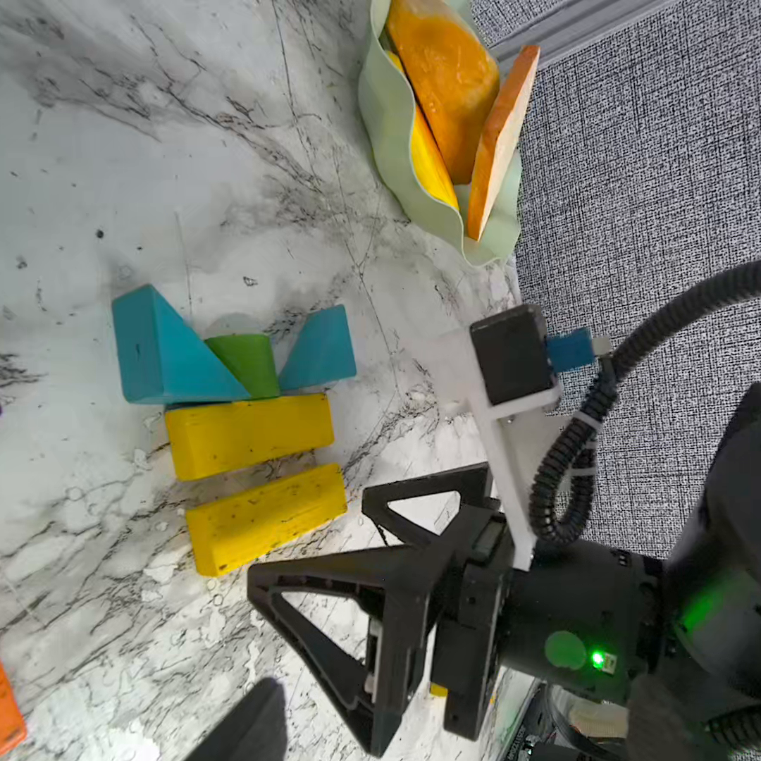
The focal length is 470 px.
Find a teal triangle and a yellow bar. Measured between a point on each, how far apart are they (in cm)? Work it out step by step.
Teal triangle: at (173, 368), depth ≈ 18.2 cm
Yellow bar: at (248, 523), depth ≈ 22.1 cm
Difference across the image ≈ 6.5 cm
Depth difference = 22.1 - 18.2 = 3.9 cm
Total distance = sqrt(difference across the image^2 + depth difference^2) = sqrt(6.5^2 + 3.9^2) = 7.6 cm
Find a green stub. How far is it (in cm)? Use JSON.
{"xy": [244, 354], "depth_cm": 22.6}
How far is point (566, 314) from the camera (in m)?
0.655
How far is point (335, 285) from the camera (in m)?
0.311
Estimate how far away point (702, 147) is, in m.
0.554
